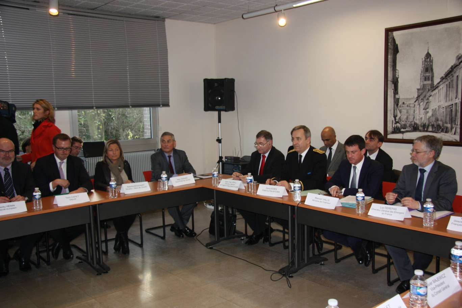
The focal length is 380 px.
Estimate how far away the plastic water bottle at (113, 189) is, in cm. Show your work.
Edges: (112, 178), (113, 197)
Actual size ≈ 20.7 cm
Apparent size = √((113 - 112)² + (197 - 178)²) = 19 px
Depth = focal length · actual size / apparent size = 380 · 20.7 / 19 = 414.0 cm
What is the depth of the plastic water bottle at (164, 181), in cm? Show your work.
Edges: (164, 171), (164, 190)
Actual size ≈ 21.7 cm
Apparent size = 190 - 171 = 19 px
Depth = focal length · actual size / apparent size = 380 · 21.7 / 19 = 434.0 cm
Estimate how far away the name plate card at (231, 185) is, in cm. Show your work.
Edges: (218, 184), (245, 188)
Actual size ≈ 29.3 cm
Apparent size = √((245 - 218)² + (188 - 184)²) = 27 px
Depth = focal length · actual size / apparent size = 380 · 29.3 / 27 = 412.4 cm
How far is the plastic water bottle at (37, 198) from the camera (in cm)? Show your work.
Edges: (36, 187), (38, 210)
Actual size ≈ 20.5 cm
Apparent size = √((38 - 36)² + (210 - 187)²) = 23 px
Depth = focal length · actual size / apparent size = 380 · 20.5 / 23 = 338.7 cm
